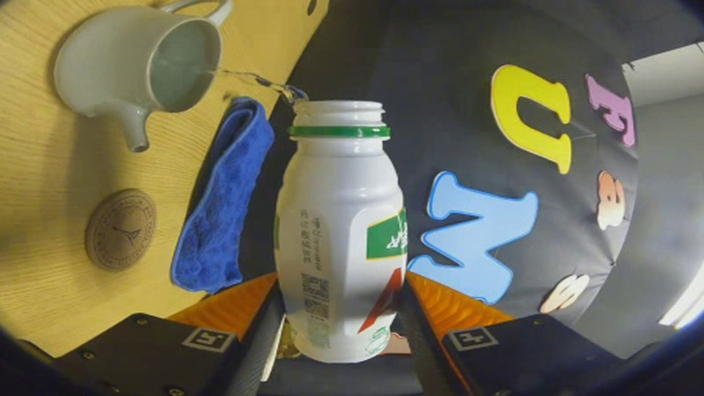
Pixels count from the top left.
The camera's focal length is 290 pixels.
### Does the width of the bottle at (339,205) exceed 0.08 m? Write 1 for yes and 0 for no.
0

